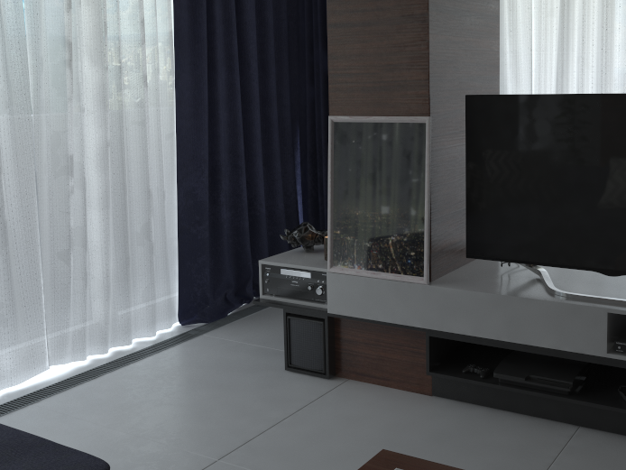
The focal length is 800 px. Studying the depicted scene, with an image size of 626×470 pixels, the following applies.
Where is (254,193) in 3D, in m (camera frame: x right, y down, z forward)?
(-0.36, -0.26, 4.99)

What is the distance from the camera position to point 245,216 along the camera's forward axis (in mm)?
4888

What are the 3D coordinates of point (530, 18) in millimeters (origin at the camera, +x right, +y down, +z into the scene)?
(1244, -1235, 4419)

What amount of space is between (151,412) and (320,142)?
2402 mm

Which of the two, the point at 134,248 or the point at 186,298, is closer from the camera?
the point at 134,248

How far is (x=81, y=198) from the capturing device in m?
3.93

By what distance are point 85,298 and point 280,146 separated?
1780mm

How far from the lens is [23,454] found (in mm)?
2426

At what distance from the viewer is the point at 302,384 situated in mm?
3669

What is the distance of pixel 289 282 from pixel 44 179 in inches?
48.9

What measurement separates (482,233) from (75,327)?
2.03m

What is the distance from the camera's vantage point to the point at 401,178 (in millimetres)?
3355

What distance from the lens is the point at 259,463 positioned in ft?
9.67

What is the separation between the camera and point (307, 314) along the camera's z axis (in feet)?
12.2

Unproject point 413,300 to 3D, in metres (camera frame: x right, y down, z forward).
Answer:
(0.43, 0.28, 3.39)

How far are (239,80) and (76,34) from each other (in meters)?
1.15

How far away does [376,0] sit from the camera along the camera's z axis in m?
3.30

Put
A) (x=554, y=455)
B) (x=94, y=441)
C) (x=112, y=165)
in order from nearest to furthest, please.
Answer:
1. (x=554, y=455)
2. (x=94, y=441)
3. (x=112, y=165)

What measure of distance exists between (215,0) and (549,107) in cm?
223

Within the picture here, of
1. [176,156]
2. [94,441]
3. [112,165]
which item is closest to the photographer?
[94,441]

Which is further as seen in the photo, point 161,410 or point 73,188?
point 73,188

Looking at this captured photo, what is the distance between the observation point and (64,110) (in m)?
3.76
